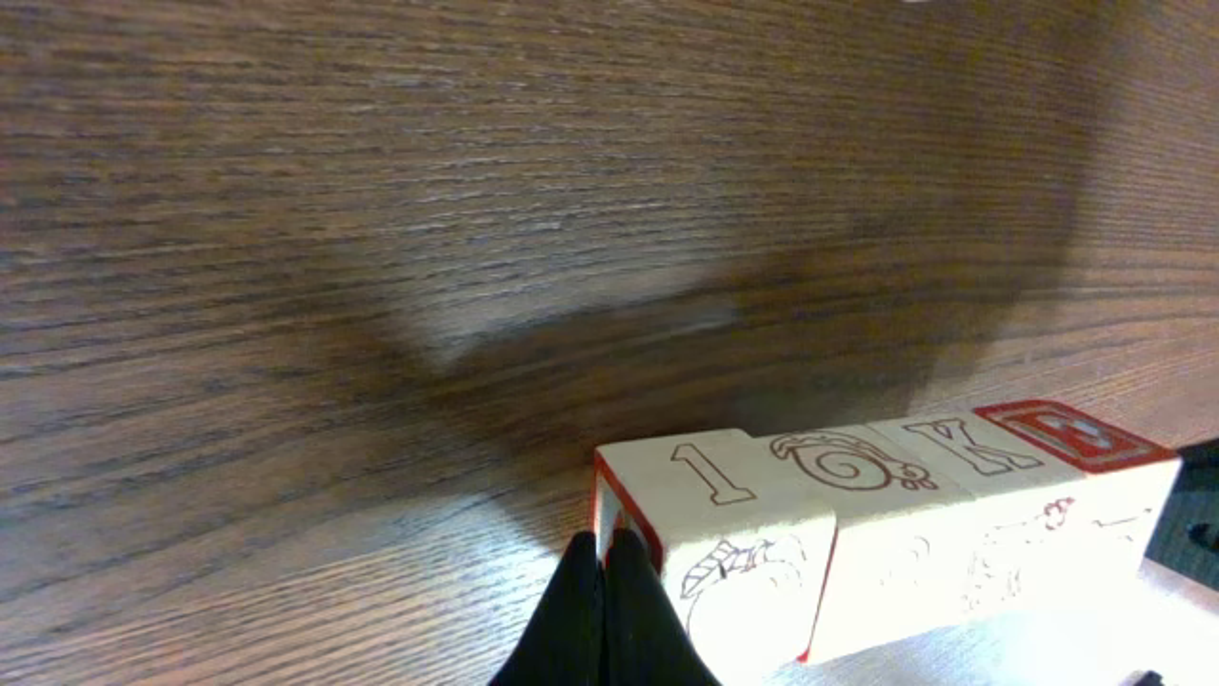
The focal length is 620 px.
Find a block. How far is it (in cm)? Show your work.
Pixel: (734, 523)
Edges: (635, 442), (810, 629)
Apparent size = sqrt((810 - 635)^2 + (629 - 442)^2) = 256 px
True size ≈ 4.0 cm
Distance = focal length * true size / apparent size = 620 * 4.0 / 256 = 9.7 cm
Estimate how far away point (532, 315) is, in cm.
9.6
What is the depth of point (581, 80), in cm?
8.9
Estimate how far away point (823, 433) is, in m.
0.12
